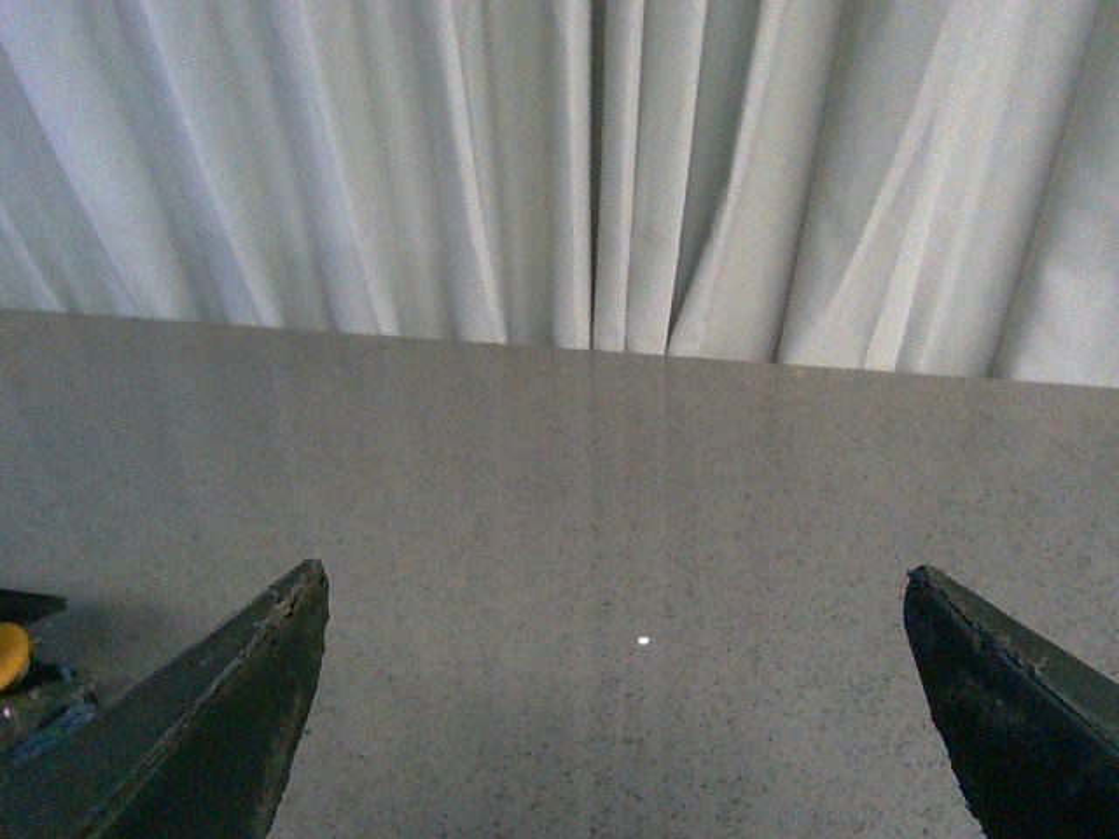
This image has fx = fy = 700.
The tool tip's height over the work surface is 23.5 cm.
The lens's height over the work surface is 30.9 cm.
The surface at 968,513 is 0.0 cm above the work surface.
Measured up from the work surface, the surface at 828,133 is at 20.3 cm.
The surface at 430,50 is 26.3 cm above the work surface.
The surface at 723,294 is 6.4 cm above the work surface.
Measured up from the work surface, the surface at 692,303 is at 5.9 cm.
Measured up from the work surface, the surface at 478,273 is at 7.2 cm.
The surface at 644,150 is 19.1 cm above the work surface.
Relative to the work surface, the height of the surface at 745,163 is 18.2 cm.
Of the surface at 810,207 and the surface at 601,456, the surface at 810,207 is higher.
